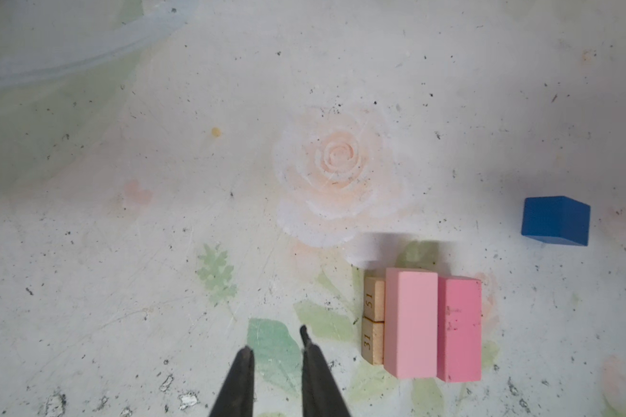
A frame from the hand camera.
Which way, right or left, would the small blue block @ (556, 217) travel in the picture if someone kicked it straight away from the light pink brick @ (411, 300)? Right
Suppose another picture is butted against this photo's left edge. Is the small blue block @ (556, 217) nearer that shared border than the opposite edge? No
